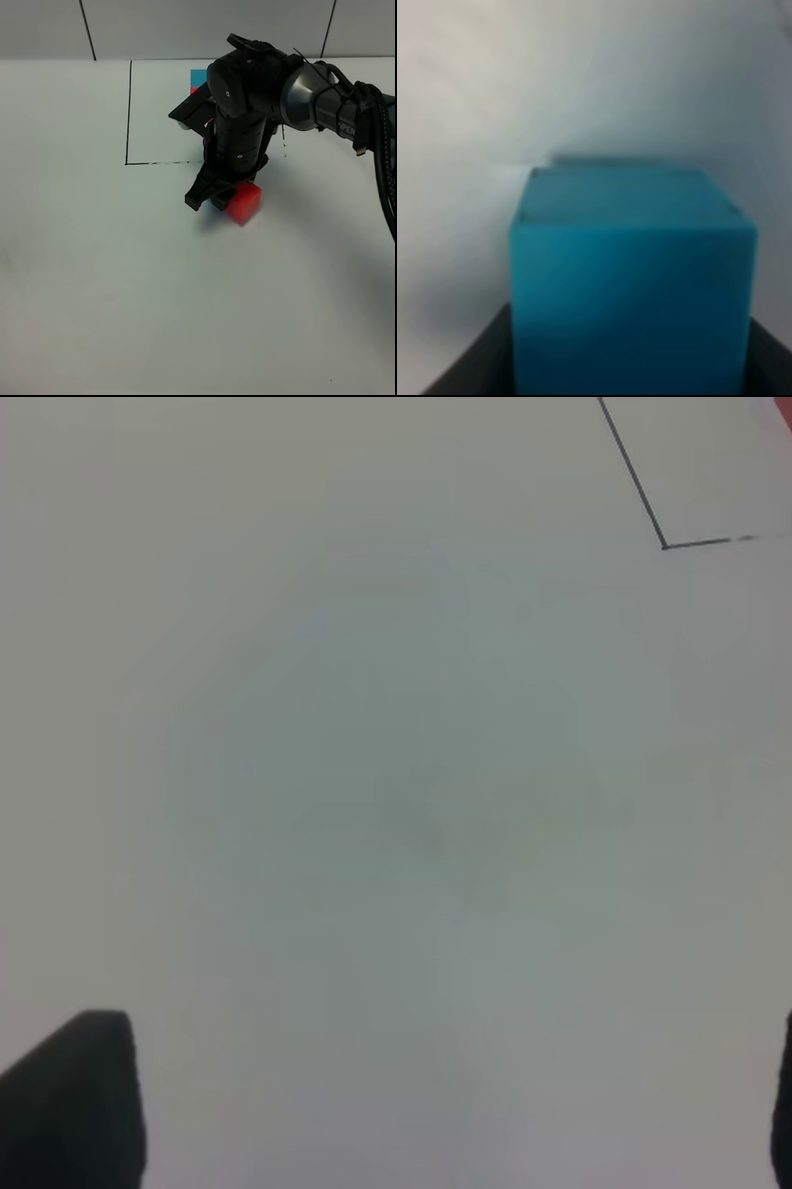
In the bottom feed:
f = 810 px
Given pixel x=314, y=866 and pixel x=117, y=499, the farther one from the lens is pixel x=117, y=499.
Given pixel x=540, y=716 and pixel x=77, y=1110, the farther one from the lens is pixel x=540, y=716.
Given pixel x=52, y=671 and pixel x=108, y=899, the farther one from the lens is pixel x=52, y=671.
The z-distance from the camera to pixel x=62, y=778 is 395 mm.
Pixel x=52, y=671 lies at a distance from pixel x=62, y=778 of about 69 mm.
